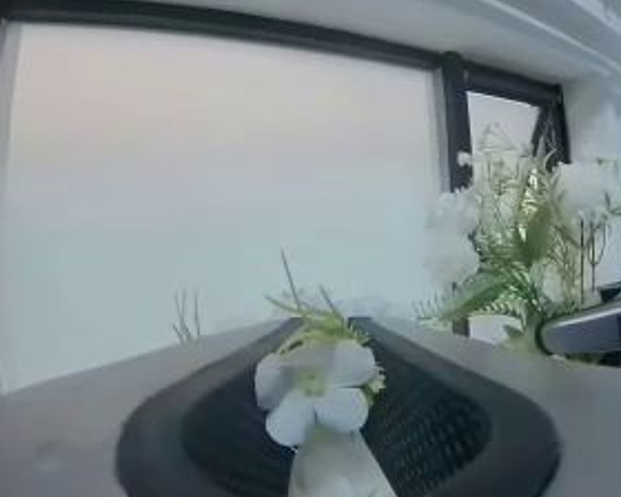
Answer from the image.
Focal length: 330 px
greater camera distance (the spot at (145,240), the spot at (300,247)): the spot at (300,247)
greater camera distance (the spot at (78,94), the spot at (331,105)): the spot at (331,105)
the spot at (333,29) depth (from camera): 912 millimetres
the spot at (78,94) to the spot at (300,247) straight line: 790 millimetres
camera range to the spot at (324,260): 1098 millimetres
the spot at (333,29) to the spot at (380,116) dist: 345 millimetres
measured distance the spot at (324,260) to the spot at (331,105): 510 millimetres
